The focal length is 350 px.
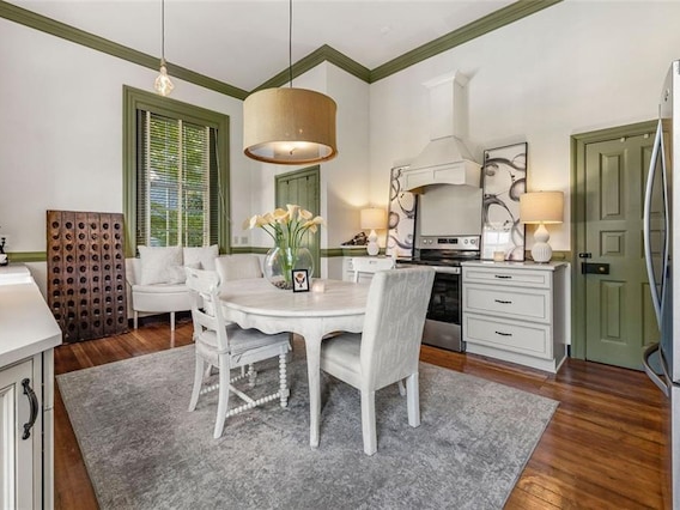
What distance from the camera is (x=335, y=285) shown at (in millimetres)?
2565

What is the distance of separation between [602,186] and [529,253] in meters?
0.81

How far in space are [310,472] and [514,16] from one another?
14.0ft

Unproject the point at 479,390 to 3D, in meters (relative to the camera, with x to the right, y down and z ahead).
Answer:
(1.00, 0.97, 2.46)

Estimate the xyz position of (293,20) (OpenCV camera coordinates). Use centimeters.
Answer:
(-49, -248, 365)

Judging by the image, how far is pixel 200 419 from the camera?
207 centimetres

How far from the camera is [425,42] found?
4.07 metres

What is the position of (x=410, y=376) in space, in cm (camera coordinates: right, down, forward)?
(40, 69, 196)

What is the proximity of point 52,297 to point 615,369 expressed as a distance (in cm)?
541

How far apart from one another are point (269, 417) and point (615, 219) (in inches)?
123

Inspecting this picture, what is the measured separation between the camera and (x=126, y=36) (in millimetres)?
3944

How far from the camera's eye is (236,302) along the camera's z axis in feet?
6.39

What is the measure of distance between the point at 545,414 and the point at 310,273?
67.5 inches

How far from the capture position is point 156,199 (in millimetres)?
4517

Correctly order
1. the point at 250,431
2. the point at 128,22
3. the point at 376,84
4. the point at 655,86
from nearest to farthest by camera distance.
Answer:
the point at 250,431 < the point at 655,86 < the point at 128,22 < the point at 376,84

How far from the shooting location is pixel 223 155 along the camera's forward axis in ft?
16.8

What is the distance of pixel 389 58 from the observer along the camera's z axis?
14.5ft

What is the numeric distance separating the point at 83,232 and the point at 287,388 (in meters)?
3.19

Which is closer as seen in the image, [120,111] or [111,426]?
[111,426]

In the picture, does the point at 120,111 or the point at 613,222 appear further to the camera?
the point at 120,111

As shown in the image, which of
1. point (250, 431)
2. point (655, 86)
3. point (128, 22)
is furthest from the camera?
point (128, 22)

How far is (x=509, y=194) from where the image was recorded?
136 inches

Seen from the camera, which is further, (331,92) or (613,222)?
(331,92)
